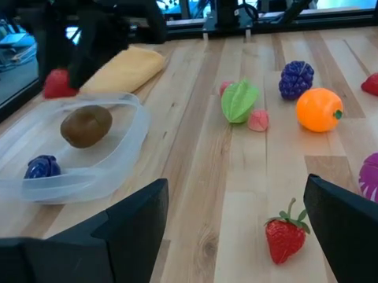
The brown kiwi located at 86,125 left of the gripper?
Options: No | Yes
Yes
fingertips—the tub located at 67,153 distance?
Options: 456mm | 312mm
312mm
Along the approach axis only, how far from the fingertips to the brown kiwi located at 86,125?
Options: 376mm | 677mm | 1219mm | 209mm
209mm
